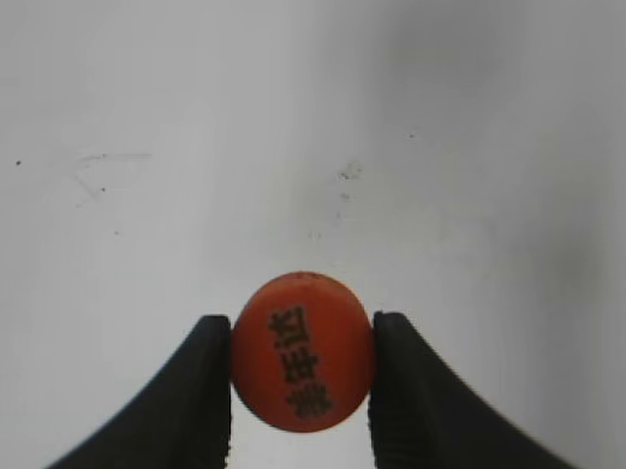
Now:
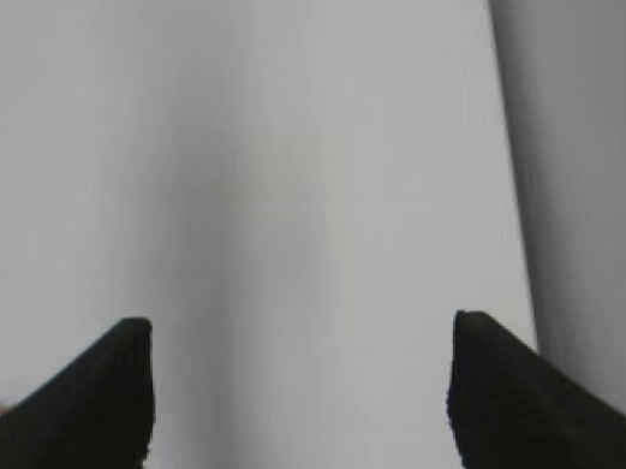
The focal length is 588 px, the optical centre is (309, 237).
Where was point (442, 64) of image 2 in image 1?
out of view
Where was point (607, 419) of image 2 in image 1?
on the gripper
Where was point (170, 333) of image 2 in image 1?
[572, 149]
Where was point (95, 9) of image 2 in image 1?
out of view
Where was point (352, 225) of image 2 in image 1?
out of view
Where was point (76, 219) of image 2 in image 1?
out of view
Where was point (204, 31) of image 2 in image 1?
out of view
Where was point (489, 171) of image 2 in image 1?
out of view
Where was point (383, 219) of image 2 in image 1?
out of view
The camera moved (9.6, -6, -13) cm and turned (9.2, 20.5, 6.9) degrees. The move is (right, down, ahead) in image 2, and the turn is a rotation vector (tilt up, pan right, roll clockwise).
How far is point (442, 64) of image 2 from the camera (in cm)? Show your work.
Match in image 1: out of view, so can't triangulate
Estimated depth ≈ 42.9 cm
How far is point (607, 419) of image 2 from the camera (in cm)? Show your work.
Match in image 1: it moves with the camera, so can't triangulate
Estimated depth ≈ 8.0 cm
